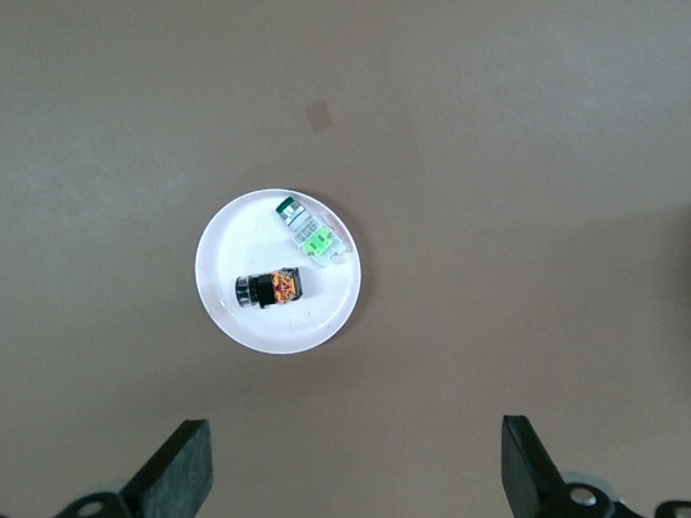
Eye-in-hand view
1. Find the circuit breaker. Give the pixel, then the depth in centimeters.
Circuit breaker not visible
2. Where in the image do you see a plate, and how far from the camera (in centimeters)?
(215, 265), 56 cm
